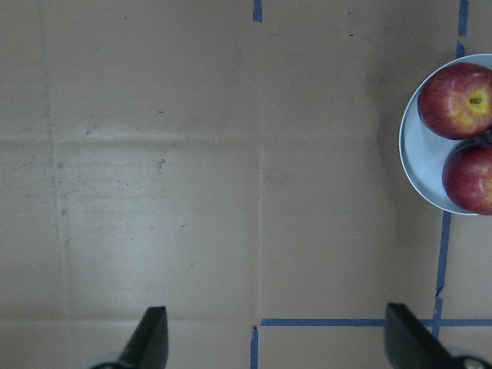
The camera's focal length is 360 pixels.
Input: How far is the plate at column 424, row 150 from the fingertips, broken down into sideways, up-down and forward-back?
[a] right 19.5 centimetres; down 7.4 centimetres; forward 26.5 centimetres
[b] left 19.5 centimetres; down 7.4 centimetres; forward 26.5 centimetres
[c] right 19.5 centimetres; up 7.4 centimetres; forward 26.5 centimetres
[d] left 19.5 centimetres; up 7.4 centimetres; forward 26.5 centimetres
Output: [c] right 19.5 centimetres; up 7.4 centimetres; forward 26.5 centimetres
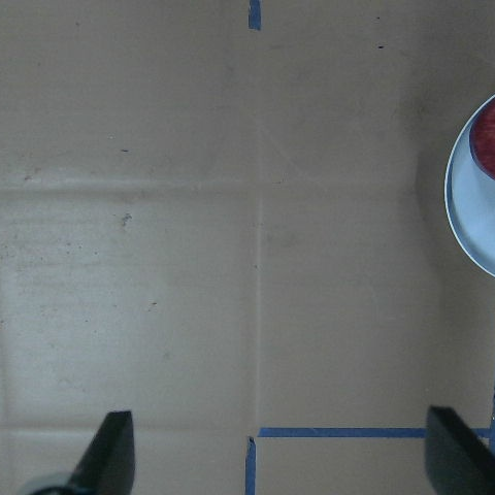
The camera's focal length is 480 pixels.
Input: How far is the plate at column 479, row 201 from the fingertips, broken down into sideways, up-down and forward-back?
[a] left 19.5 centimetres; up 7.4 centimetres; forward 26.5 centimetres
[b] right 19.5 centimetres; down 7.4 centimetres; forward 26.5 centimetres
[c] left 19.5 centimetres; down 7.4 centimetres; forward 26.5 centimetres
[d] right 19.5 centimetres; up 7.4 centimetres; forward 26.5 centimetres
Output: [d] right 19.5 centimetres; up 7.4 centimetres; forward 26.5 centimetres
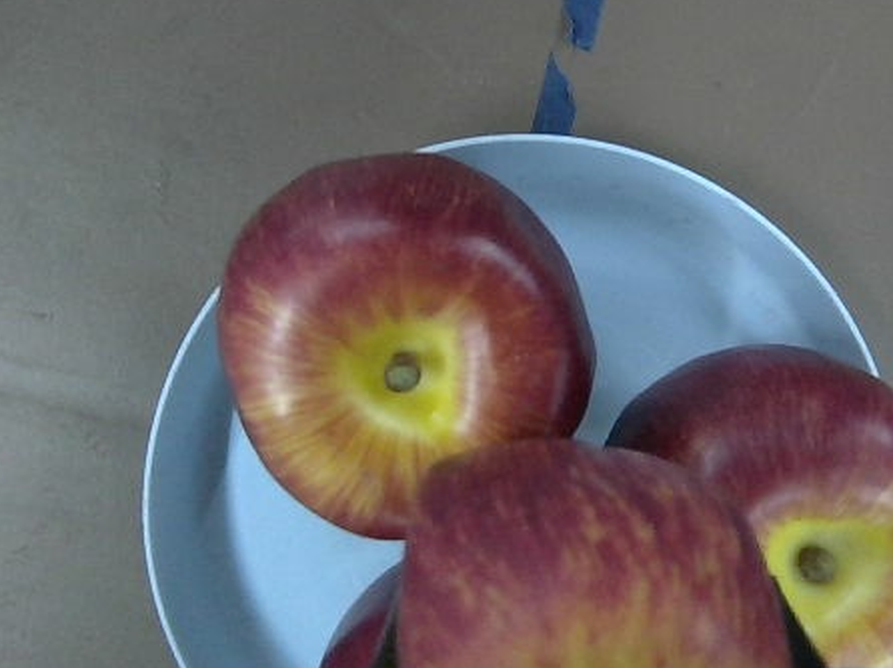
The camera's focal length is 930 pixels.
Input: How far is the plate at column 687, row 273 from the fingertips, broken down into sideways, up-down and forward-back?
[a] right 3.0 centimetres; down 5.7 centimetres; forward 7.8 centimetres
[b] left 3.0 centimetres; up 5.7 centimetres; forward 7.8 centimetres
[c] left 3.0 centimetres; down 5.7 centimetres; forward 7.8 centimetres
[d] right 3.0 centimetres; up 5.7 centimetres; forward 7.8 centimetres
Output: [d] right 3.0 centimetres; up 5.7 centimetres; forward 7.8 centimetres
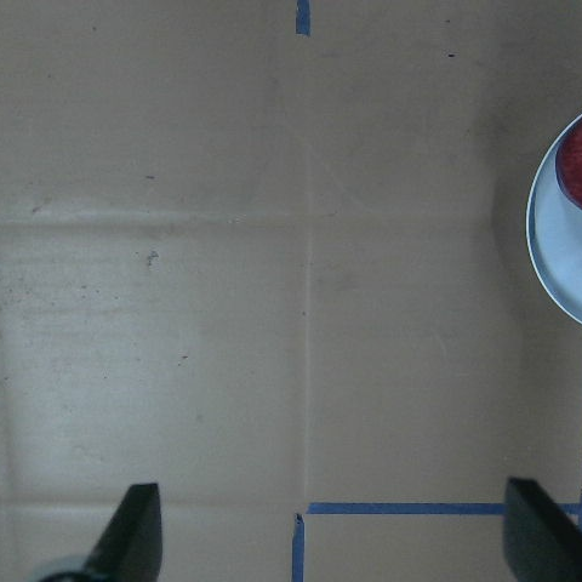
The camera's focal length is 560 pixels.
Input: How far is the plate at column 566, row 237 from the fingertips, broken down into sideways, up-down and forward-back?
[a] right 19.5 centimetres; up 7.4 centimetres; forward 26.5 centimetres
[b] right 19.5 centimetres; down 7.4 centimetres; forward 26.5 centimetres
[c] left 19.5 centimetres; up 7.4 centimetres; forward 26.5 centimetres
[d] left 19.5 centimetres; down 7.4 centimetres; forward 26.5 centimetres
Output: [a] right 19.5 centimetres; up 7.4 centimetres; forward 26.5 centimetres
